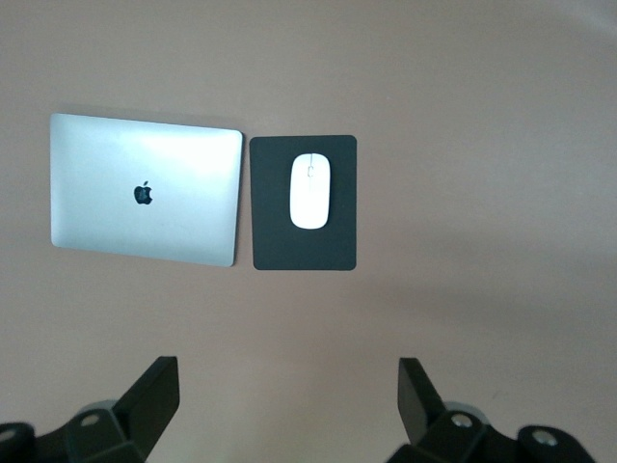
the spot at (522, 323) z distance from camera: 0.591 m
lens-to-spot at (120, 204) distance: 0.591 m
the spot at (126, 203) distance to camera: 0.590 m
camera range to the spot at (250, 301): 0.610 m
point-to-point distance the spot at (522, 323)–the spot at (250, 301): 0.437 m
